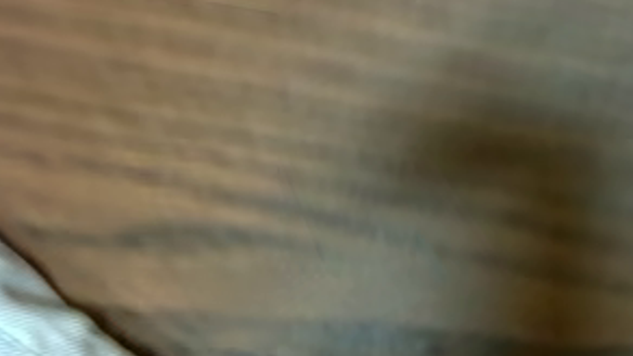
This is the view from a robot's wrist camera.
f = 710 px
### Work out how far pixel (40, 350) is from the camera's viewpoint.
That's 116 millimetres.

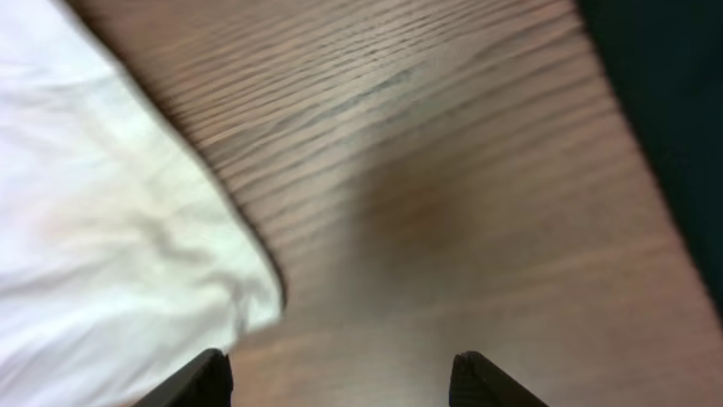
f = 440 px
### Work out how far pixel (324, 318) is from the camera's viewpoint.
That's 247 millimetres.

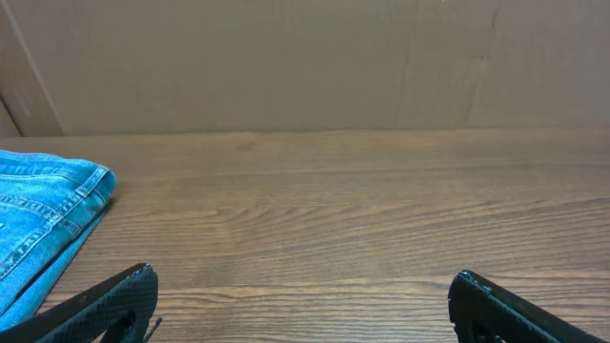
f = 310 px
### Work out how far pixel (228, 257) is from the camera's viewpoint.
That's 327 millimetres.

